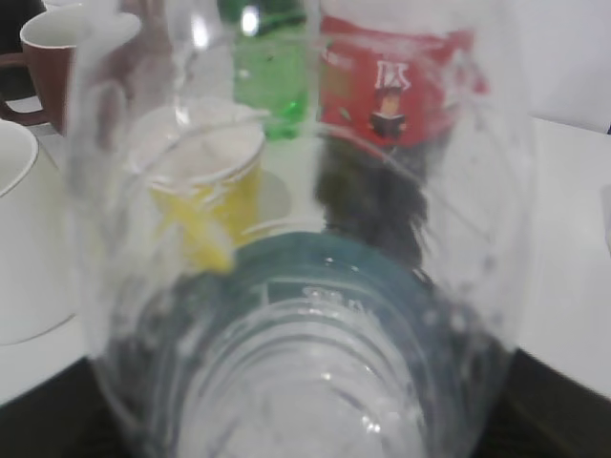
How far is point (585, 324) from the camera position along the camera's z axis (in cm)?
21.9

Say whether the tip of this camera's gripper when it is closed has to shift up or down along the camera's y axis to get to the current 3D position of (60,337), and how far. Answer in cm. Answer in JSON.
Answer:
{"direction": "down", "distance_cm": 4.0}

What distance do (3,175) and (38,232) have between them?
2.20 inches

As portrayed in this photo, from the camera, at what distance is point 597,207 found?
0.887ft

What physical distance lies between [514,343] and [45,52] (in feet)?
1.051

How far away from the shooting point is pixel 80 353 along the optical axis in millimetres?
237

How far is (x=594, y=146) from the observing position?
1.015ft

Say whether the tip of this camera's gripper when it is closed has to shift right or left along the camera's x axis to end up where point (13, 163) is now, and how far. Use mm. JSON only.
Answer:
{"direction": "left", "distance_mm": 152}

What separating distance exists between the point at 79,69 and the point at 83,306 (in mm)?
170

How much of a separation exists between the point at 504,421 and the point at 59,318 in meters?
0.245

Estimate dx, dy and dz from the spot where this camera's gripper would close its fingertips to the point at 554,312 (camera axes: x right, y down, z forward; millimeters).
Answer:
(118, 23, 104)

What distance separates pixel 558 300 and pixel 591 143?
5.40 inches

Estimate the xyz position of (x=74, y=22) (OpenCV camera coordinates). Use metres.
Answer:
(-0.167, -0.136, 0.339)

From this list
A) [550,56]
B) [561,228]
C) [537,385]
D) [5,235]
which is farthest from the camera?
[550,56]

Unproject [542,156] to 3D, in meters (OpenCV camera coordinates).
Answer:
(0.153, -0.036, 0.308)

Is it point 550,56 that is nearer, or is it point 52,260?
point 52,260

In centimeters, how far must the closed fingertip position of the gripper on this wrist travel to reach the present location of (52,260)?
16.7

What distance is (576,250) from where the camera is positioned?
24.9 centimetres

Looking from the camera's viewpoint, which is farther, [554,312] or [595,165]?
[595,165]

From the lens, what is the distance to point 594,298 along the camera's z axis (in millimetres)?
229

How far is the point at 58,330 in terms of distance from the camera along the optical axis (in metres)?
0.247

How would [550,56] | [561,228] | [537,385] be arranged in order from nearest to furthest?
[537,385]
[561,228]
[550,56]

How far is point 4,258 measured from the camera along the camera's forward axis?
0.214 m

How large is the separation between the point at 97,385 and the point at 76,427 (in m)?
0.013

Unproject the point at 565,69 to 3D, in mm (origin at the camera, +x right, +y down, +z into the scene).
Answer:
(186, -103, 340)

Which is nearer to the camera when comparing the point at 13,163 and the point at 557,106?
the point at 13,163

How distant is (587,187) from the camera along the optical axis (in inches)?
11.13
